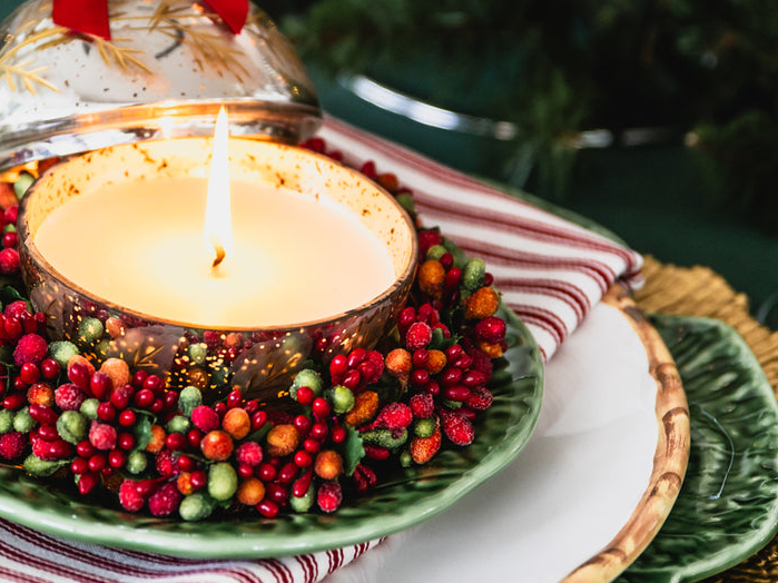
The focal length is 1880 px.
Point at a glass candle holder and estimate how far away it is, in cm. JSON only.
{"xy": [171, 273], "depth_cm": 58.6}
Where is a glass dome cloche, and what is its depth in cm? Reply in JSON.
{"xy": [124, 80], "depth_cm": 56.5}
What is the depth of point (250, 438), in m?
0.503
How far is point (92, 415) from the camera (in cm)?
50.2
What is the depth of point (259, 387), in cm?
51.9
